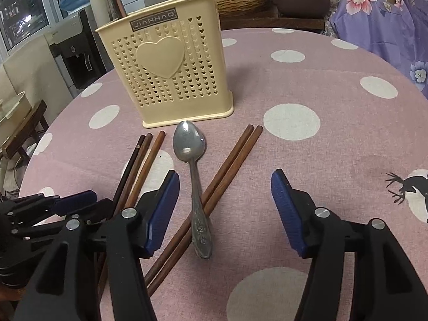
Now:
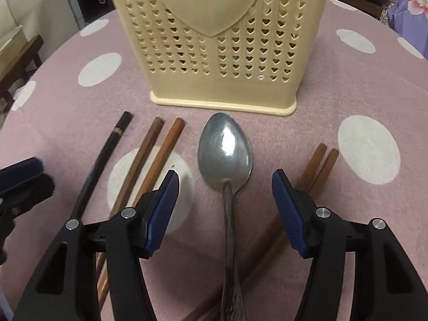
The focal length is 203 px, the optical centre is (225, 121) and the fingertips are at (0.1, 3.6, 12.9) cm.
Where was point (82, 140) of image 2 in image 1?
[100, 160]
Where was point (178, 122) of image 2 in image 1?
[161, 133]
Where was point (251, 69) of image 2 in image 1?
[195, 92]
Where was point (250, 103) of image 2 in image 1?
[202, 114]
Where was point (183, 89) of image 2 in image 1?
[161, 114]
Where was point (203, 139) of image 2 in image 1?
[174, 137]
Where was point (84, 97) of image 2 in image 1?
[96, 135]
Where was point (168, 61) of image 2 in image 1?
[150, 98]
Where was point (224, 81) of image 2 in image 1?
[183, 103]
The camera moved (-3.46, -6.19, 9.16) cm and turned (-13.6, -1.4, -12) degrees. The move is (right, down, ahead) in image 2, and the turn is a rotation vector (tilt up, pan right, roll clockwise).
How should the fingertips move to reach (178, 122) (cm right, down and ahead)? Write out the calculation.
In image 1: (161, 133)
Lens distortion: small
Without the rotation = (161, 133) rotated by (13.6, 1.4, 12) degrees = (169, 71)
Parallax in y = 71 - 122 = -51 px
Pixels from centre = 71 - 121 = -50 px
Depth = (focal length · move down - pixels from centre · move ahead) / parallax = (203 · (-6.19) - (-50) · 9.16) / (-51) = (-1256.57 - (-458)) / (-51) = -798.57 / (-51) = 15.7 cm
Right of the camera = (x - centre x) · depth / focal length = (178 - 225) · 15.7 / 203 = -3.6 cm
Down from the camera = (y - centre y) · depth / focal length = (122 - 121) · 15.7 / 203 = 0.1 cm
From the fingertips = (right, down, depth) - fingertips = (-3.6, 0.1, 15.7) - (0.1, 3.6, 12.9) = (-3.7, -3.5, 2.8) cm
Is that point where the fingertips would close? no
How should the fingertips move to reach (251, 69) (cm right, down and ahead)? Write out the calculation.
In image 1: (195, 92)
Lens distortion: small
Without the rotation = (195, 92) rotated by (13.6, 1.4, 12) degrees = (211, 35)
Parallax in x = 211 - 251 = -40 px
Pixels from centre = 211 - 225 = -14 px
Depth = (focal length · move right - pixels from centre · move ahead) / parallax = (203 · (-3.46) - (-14) · 9.16) / (-40) = (-702.38 - (-128.24)) / (-40) = -574.14 / (-40) = 14.4 cm
Right of the camera ≈ 1.9 cm
Down from the camera ≈ -3.8 cm
From the fingertips = (right, down, depth) - fingertips = (1.9, -3.8, 14.4) - (0.1, 3.6, 12.9) = (1.8, -7.4, 1.5) cm
Is that point where the fingertips would close? no
